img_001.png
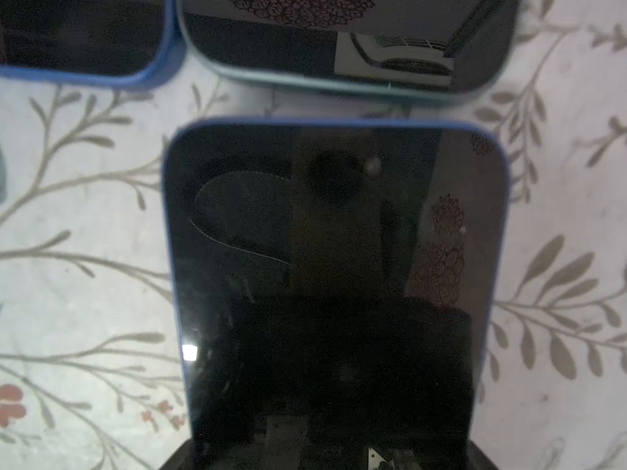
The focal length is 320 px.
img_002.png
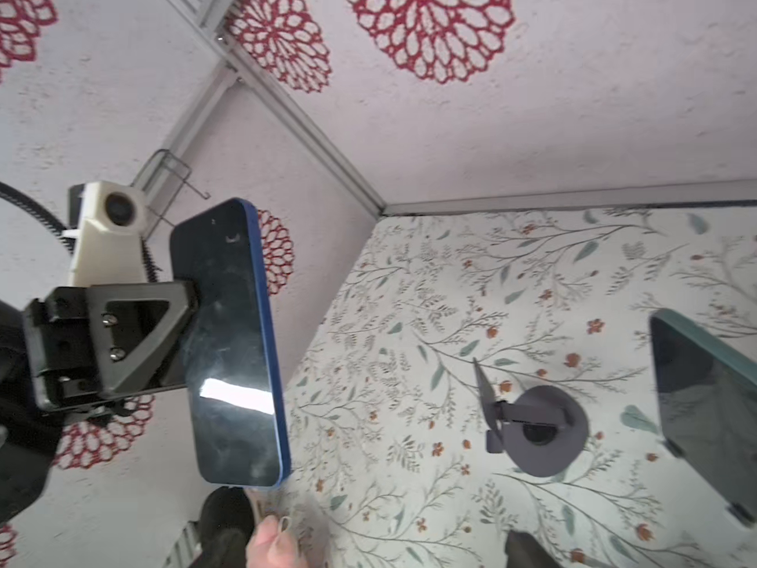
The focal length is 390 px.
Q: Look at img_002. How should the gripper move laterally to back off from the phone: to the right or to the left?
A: right
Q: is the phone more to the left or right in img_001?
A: right
